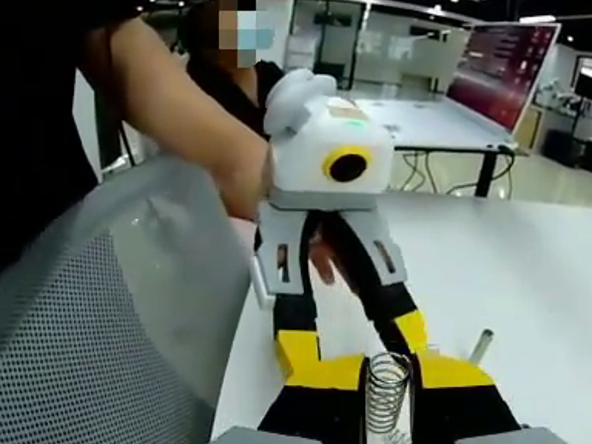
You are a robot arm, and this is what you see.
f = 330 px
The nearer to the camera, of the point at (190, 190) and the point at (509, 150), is the point at (190, 190).
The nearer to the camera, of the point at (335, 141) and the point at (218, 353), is the point at (335, 141).
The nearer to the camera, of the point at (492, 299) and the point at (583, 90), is the point at (492, 299).
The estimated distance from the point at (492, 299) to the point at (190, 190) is 0.386 meters.
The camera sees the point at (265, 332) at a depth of 0.329 meters.
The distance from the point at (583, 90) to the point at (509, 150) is 4.468 meters.
